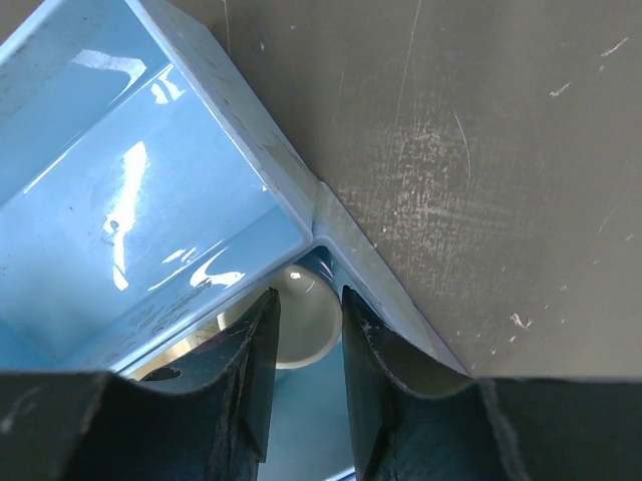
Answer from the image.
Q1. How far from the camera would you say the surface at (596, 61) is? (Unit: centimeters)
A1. Maybe 14.9 cm.

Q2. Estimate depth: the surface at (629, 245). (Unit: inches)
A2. Somewhere near 7.0 in.

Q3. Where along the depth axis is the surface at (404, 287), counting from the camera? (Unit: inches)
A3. It's about 7.3 in away.

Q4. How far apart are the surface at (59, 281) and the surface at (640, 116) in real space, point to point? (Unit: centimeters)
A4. Straight line: 26.0 cm.

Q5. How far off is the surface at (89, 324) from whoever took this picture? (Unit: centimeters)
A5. 18.8 cm, roughly.

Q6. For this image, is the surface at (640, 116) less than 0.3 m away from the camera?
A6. yes

